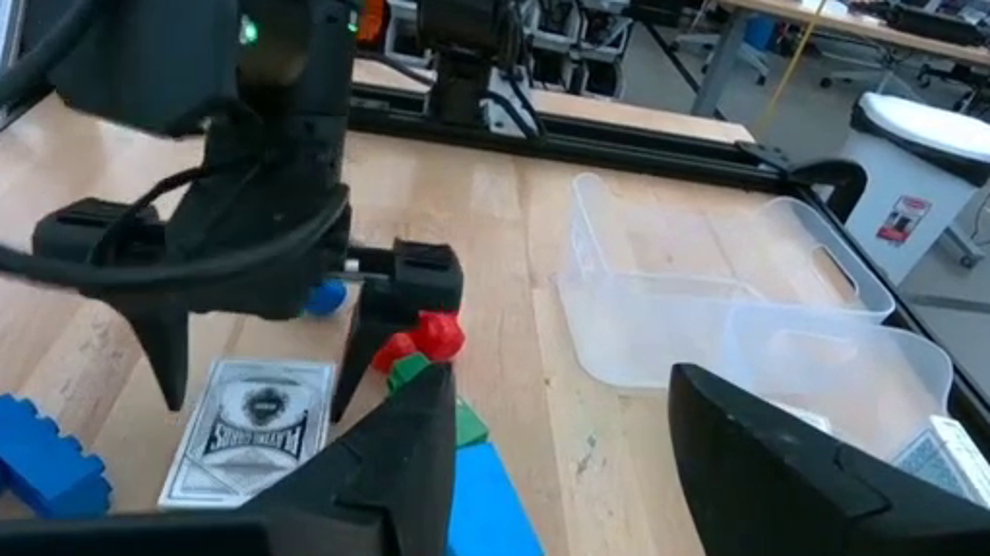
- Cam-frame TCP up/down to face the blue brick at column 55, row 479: down
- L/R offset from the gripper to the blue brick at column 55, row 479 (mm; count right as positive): -199
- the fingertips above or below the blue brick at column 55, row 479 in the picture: above
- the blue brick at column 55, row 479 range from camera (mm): 256
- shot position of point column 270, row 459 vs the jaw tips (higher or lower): lower
